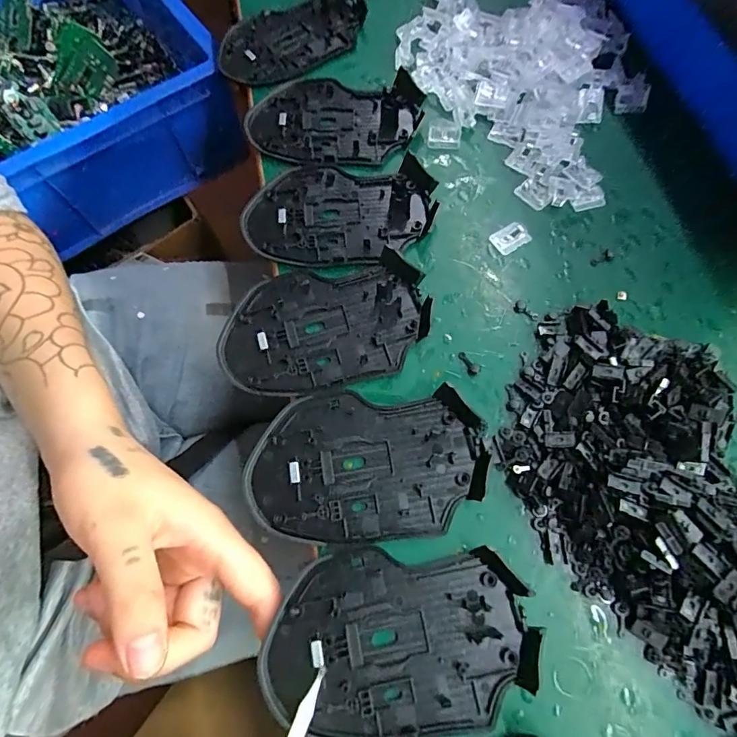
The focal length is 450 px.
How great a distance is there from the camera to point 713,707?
0.601ft

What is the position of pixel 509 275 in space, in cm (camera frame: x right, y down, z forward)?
(8.2, -5.4, 26.0)

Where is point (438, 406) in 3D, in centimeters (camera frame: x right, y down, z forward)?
(3.6, 1.9, 22.8)

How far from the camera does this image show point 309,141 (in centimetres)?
29.8

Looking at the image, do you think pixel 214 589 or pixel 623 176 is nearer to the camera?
pixel 214 589

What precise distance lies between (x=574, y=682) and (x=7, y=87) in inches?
28.07

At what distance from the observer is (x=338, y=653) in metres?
0.194

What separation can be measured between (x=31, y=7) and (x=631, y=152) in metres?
0.719

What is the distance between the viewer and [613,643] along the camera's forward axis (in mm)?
195

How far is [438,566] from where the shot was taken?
0.206 m

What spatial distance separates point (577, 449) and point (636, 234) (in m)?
0.145

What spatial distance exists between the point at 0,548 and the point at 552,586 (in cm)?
29.3

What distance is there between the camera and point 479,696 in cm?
18.8

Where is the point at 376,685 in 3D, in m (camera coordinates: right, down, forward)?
(0.003, 0.135, 0.190)

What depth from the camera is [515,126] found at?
0.955 feet

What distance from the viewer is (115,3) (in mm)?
645

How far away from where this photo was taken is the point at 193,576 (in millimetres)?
214

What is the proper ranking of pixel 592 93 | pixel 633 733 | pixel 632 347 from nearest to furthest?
pixel 633 733
pixel 632 347
pixel 592 93

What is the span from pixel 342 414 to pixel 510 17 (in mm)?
305

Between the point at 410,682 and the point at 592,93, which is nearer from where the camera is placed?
the point at 410,682

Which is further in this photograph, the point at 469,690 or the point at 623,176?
the point at 623,176

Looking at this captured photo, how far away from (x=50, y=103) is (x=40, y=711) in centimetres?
59.4

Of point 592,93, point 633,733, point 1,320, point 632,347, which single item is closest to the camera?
point 633,733
